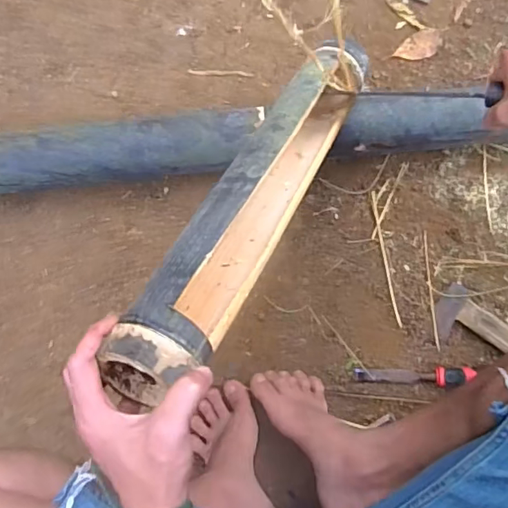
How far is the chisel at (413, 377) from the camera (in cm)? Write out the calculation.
Opposite edges: (353, 377), (475, 377)
Physical size ~ 17.3 cm
Apparent size = 475 - 353 = 122 px
Focal length ~ 510 px
Distance = focal length * physical size / apparent size = 510 * 17.3 / 122 = 72.3 cm
